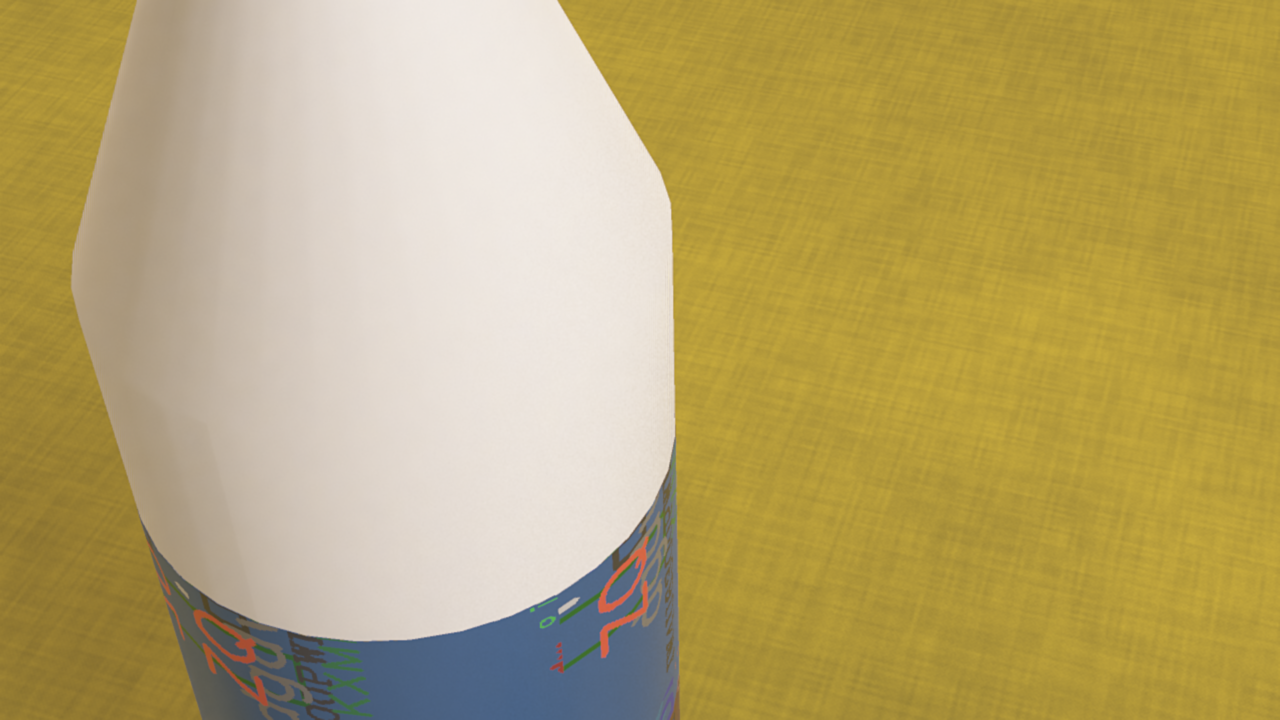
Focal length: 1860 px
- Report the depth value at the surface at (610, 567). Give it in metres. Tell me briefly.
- Maybe 0.246 m.
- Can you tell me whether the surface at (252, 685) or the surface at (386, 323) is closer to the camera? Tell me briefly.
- Should be the surface at (386, 323).
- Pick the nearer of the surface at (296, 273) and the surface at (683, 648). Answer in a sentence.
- It's the surface at (296, 273).
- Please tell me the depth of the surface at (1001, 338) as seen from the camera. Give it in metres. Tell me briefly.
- Estimated at 0.493 m.
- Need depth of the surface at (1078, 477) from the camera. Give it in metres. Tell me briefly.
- Estimated at 0.456 m.
